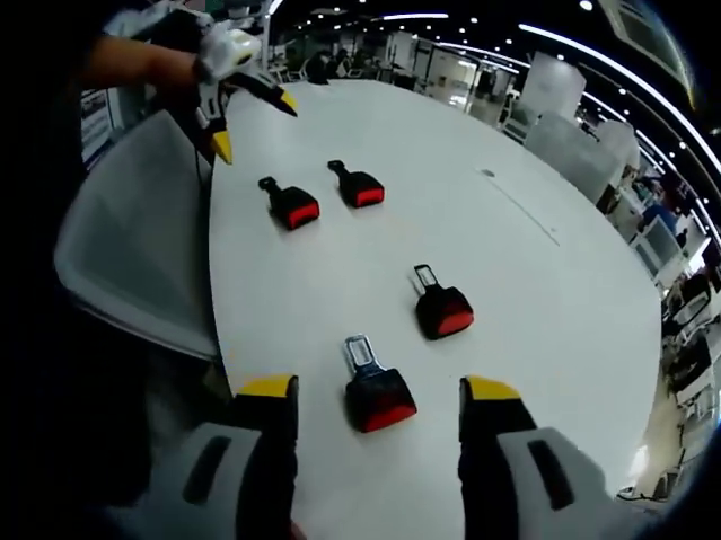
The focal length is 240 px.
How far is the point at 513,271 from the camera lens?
29.7 cm

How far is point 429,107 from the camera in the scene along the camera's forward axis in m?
0.912

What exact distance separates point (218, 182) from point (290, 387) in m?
0.428

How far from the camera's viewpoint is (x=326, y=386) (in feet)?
0.625

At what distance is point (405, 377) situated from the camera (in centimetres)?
20.1

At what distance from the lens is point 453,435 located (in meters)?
0.166

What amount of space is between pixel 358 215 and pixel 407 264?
0.104 meters

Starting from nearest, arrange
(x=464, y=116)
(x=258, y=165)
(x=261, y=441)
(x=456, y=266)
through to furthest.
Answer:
(x=261, y=441)
(x=456, y=266)
(x=258, y=165)
(x=464, y=116)

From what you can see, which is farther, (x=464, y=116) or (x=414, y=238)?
(x=464, y=116)

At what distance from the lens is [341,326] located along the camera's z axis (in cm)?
22.8

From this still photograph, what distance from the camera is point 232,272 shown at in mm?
254

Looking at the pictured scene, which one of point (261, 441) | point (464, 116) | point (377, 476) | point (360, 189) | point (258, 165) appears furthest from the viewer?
point (464, 116)

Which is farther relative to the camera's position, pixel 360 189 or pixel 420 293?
pixel 360 189

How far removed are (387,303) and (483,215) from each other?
0.848ft

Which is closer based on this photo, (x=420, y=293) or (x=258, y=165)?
(x=420, y=293)

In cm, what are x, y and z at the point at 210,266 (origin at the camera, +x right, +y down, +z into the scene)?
(-18.6, -0.5, 25.5)

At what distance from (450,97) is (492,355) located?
5.411 meters

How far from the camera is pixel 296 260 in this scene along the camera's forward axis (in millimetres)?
273

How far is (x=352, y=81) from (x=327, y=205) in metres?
1.538

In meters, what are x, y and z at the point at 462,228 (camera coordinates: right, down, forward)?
(0.155, -0.065, 0.340)

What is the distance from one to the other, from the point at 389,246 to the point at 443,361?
0.155 meters

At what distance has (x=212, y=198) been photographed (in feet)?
1.112

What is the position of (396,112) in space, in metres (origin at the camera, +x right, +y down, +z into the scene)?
(0.130, -0.593, 0.750)
